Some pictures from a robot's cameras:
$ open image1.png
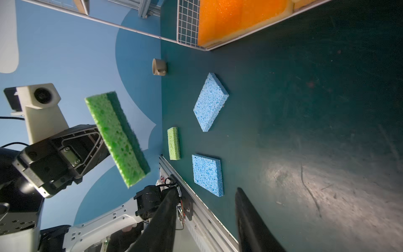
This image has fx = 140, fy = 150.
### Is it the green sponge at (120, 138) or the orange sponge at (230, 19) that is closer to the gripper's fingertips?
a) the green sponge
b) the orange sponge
a)

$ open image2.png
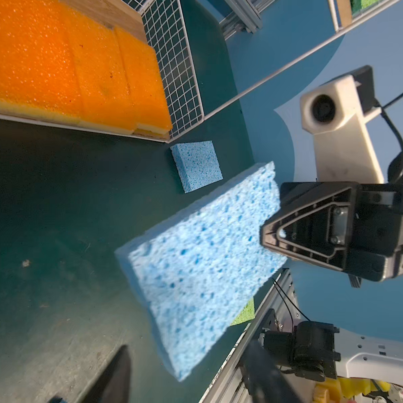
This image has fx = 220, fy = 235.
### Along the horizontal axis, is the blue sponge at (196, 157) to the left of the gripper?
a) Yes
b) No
b)

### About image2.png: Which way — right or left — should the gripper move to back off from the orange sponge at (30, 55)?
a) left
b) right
b)

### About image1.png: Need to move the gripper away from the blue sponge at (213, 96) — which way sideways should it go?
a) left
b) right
a)

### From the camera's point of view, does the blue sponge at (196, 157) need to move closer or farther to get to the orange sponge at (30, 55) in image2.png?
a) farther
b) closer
b)

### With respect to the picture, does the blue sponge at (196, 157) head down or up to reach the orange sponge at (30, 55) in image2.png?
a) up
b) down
a)

